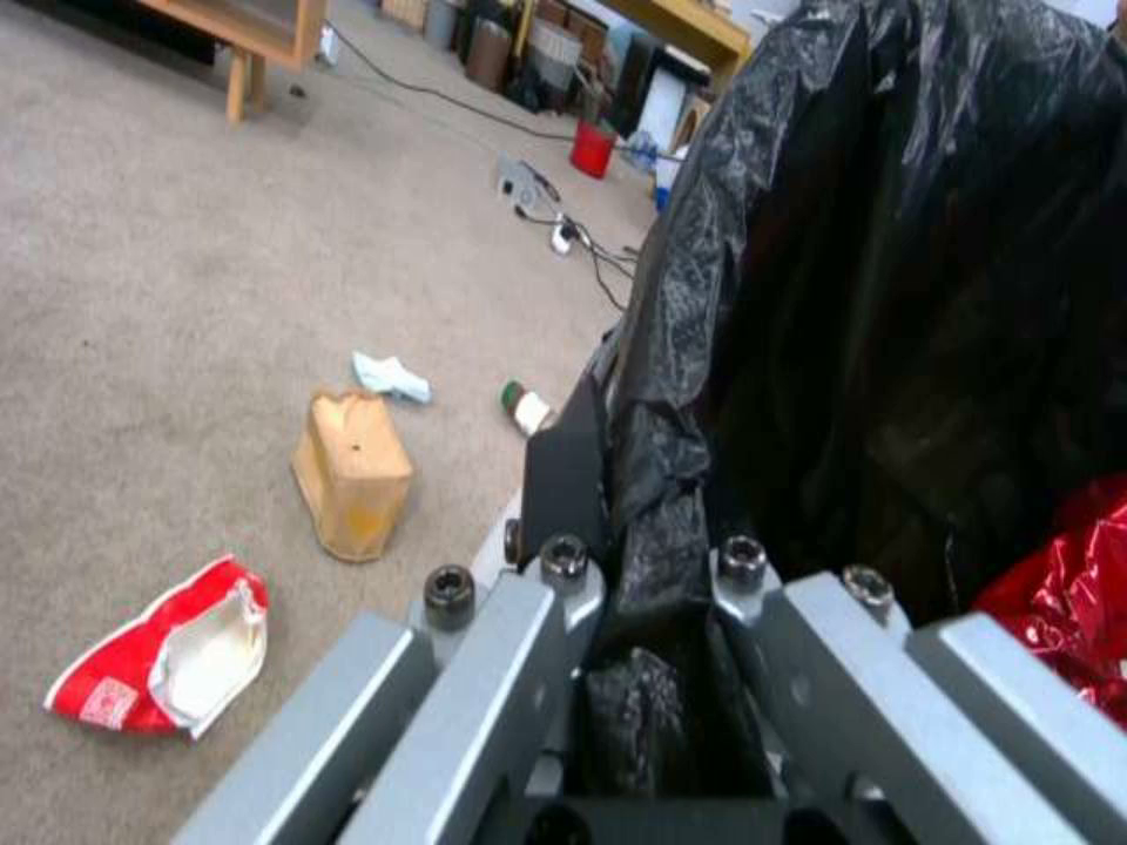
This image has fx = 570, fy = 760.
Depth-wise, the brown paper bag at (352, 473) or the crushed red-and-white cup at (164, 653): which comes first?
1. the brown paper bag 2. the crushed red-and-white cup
2.
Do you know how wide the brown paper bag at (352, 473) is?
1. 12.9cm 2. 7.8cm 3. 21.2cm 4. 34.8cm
1.
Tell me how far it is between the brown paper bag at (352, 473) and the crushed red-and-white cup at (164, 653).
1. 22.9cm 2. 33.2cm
1.
